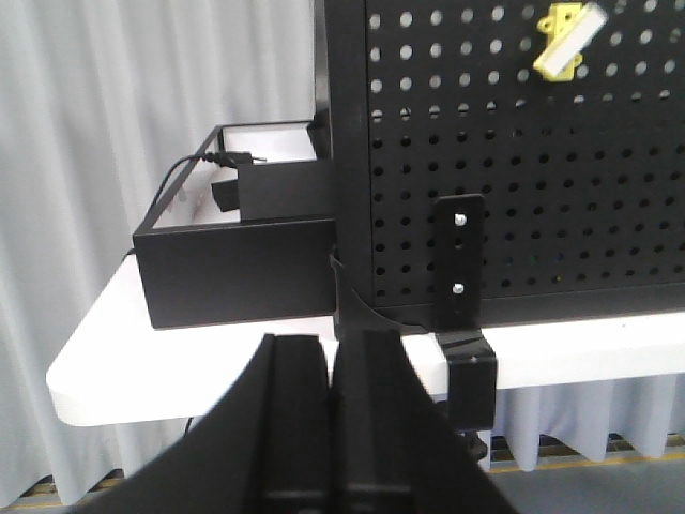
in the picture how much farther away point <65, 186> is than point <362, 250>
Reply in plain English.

About 68.9 cm further away.

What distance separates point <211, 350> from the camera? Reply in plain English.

It's 34.8 cm away.

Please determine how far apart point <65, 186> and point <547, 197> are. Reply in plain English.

Somewhere around 94.3 cm.

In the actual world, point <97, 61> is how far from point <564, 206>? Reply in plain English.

Looks like 92.5 cm.

